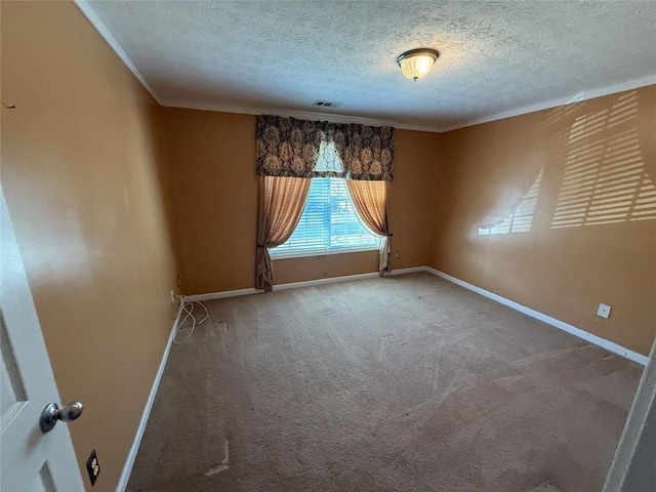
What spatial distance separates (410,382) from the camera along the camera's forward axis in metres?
2.12

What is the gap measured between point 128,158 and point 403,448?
2.51m

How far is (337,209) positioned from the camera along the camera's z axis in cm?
396

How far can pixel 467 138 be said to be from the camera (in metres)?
3.85

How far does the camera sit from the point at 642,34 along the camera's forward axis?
1.56 metres

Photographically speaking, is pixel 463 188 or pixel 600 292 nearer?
pixel 600 292

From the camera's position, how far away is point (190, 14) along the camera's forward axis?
4.69ft

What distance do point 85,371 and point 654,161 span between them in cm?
388

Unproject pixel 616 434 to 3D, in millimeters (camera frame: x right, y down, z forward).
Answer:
(1738, 1133, 1672)

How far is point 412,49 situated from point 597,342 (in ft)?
10.1

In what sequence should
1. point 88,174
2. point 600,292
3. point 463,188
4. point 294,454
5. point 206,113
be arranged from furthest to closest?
1. point 463,188
2. point 206,113
3. point 600,292
4. point 294,454
5. point 88,174

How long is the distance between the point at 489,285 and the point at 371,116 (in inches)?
107

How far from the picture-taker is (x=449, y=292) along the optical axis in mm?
3848

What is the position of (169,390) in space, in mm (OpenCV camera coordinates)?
(-1164, 1059, 2041)

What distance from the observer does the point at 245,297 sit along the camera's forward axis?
3.62 m

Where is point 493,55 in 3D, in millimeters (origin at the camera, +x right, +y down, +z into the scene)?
(1101, -1264, 1846)

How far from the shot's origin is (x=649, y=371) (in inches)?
19.7

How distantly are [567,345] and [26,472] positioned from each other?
3.55 metres

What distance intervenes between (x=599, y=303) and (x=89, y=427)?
3.81 meters

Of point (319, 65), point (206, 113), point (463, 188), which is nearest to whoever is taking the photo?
point (319, 65)

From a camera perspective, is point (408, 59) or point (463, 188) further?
point (463, 188)

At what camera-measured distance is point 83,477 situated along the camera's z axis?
107 centimetres

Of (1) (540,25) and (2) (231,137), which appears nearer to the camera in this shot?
(1) (540,25)
